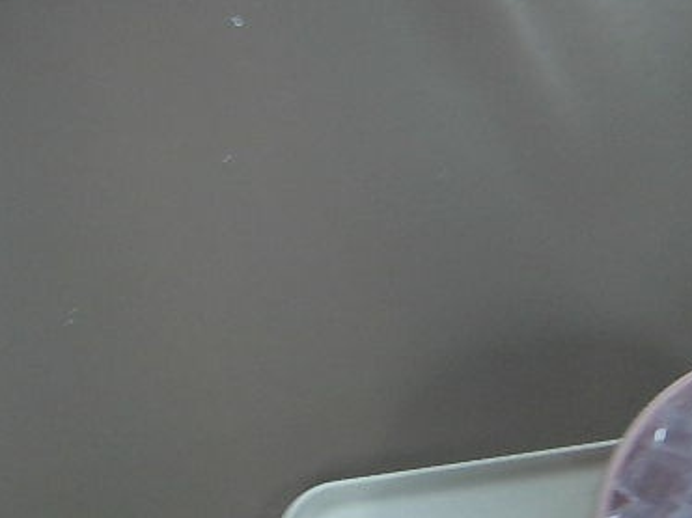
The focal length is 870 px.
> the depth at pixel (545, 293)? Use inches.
Approx. 19.1 inches.
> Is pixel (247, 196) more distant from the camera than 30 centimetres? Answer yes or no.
Yes.
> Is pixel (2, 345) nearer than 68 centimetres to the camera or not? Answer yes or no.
Yes.
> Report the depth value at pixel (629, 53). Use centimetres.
Approx. 53.7 centimetres.
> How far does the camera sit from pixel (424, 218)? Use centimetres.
Approx. 49.6 centimetres.
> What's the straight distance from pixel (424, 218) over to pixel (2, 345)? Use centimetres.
Approx. 24.4 centimetres.
